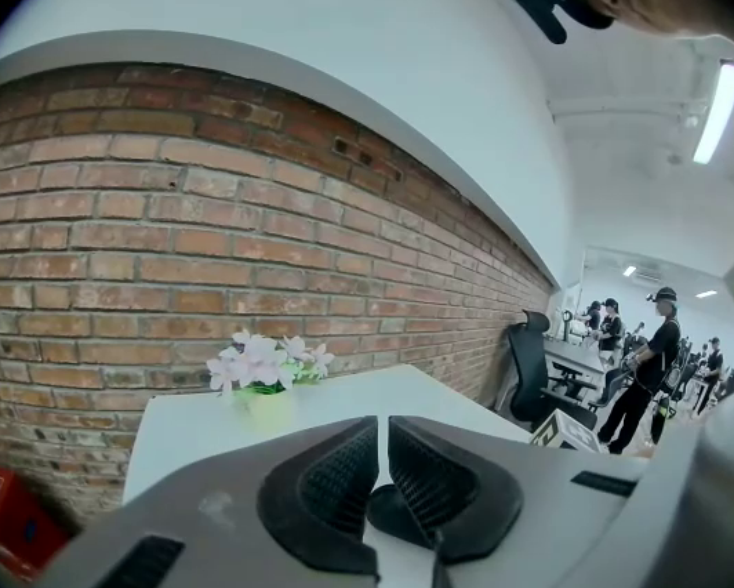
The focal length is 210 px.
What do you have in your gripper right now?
Nothing, it's empty.

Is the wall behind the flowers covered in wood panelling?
No, it's a brick wall.

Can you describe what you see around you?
A white table stands against a brick wall, with a small pot of pale pink-white flowers on it. To the right, a bright room with white walls and ceiling lights holds black office chairs, desks and several people in dark clothes and caps. The dark jaws of my gripper are in the foreground, and part of a red object shows at the lower left.

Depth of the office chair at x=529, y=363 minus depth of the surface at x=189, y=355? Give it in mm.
821

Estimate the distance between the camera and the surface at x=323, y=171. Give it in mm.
467

